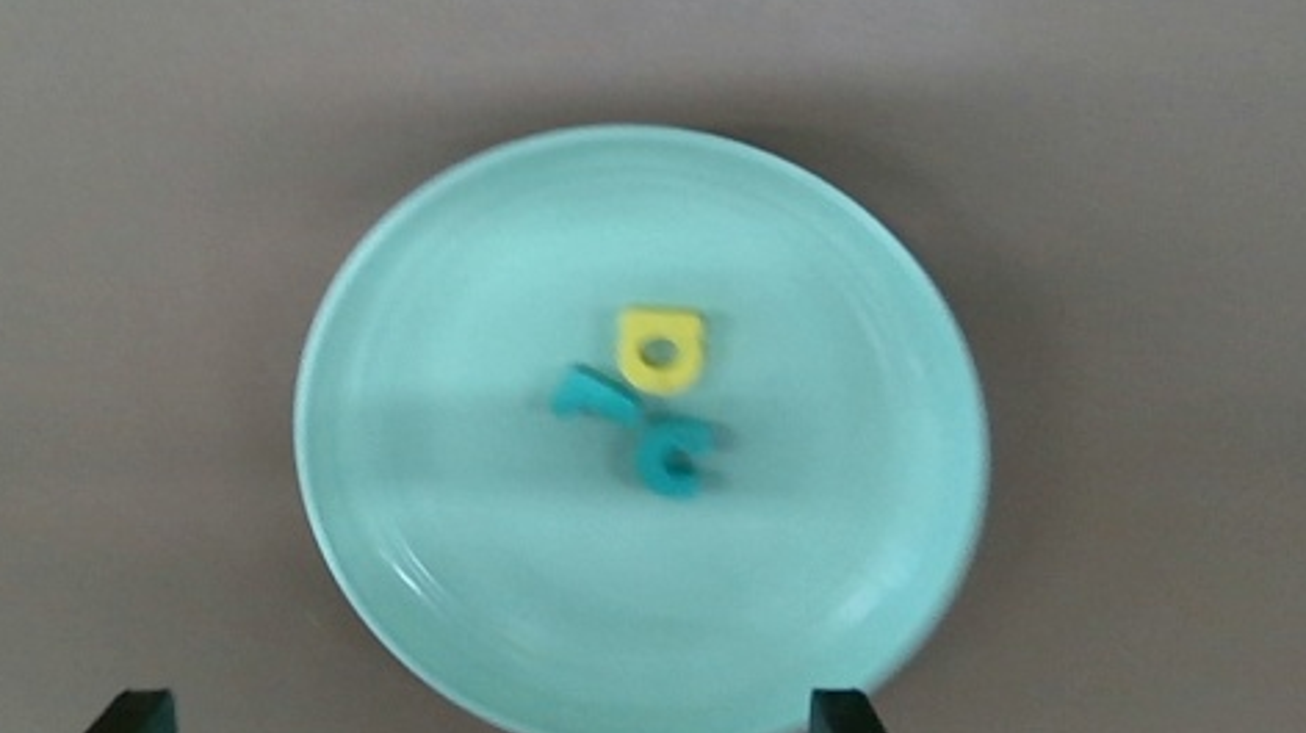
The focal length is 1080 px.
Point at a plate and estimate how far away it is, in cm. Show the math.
Pixel: (394, 576)
Endpoints: (294, 443), (986, 443)
Span in the image = 986 - 294 = 692 px
Physical span ~ 19.6 cm
Distance from the camera = focal length * physical span / span in the image = 1080 * 19.6 / 692 = 30.6 cm
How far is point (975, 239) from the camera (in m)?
0.303
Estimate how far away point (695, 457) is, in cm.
32.6
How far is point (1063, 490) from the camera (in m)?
0.322
